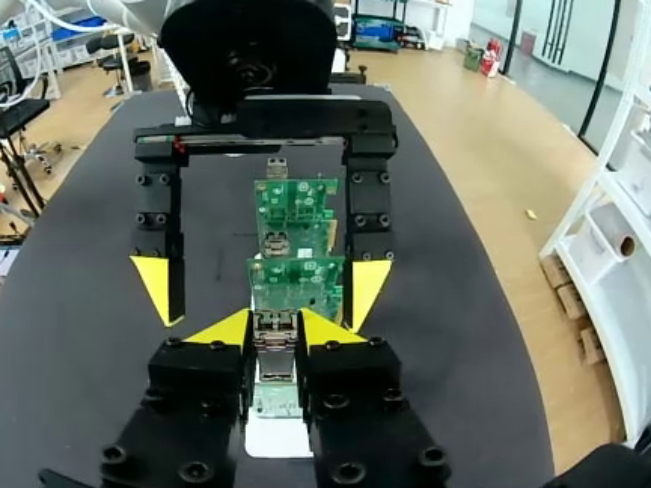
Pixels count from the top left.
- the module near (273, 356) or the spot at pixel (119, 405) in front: the module near (273, 356)
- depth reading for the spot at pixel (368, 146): 147 mm
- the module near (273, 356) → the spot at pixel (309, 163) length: 409 mm
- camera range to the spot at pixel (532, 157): 1969 mm
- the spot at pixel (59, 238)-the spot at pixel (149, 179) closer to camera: the spot at pixel (149, 179)
